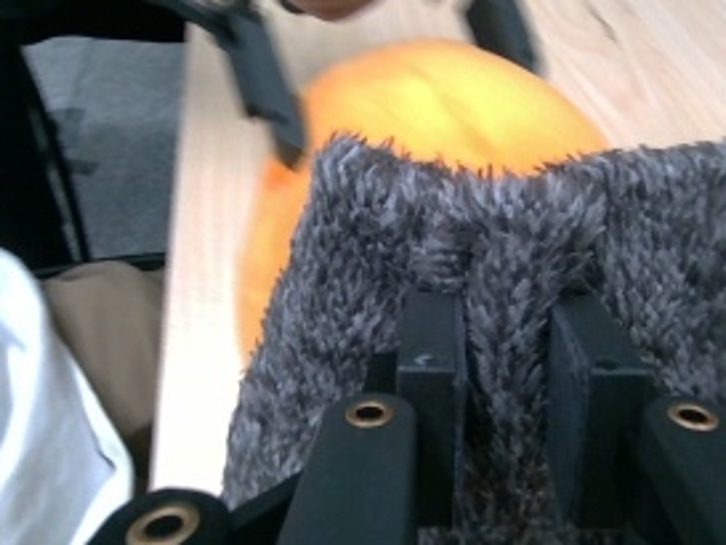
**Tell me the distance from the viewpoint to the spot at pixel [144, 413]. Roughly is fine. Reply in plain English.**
It's 0.31 m away.

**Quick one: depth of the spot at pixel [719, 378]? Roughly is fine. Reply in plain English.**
Depth: 0.09 m.

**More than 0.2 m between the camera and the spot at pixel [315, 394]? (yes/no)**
No.

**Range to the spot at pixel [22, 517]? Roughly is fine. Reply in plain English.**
It's 0.26 m away.

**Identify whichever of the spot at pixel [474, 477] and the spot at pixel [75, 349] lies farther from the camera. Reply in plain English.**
The spot at pixel [75, 349] is deeper.

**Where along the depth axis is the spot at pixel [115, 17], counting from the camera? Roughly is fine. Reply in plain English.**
Somewhere near 1.28 m.

